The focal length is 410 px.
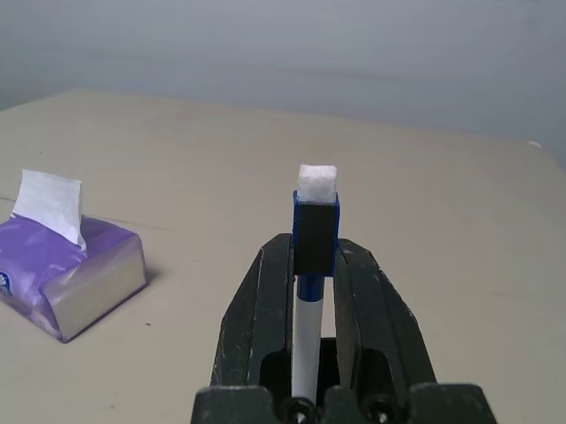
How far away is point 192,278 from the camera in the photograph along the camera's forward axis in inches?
16.52

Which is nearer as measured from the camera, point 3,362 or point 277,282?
point 277,282

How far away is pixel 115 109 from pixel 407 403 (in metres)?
1.089

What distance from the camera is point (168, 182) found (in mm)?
634

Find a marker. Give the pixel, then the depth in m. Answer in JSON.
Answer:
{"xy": [312, 279], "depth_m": 0.122}

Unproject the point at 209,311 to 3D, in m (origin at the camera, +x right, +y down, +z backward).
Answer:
(-0.069, 0.093, -0.376)

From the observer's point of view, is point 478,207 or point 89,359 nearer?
point 89,359

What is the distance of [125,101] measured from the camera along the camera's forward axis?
109.7cm

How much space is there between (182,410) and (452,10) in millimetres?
1250

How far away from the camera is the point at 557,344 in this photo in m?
0.369

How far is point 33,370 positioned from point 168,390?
10.9 centimetres

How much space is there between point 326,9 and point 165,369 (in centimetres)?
118.1

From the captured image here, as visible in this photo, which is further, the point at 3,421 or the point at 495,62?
the point at 495,62

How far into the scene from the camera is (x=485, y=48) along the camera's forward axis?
1180mm

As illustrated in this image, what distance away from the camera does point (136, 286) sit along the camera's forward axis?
1.273ft

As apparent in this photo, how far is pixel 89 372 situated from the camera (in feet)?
1.001

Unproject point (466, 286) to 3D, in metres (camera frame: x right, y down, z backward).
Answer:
(0.196, 0.080, -0.437)

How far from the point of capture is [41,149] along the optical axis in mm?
729
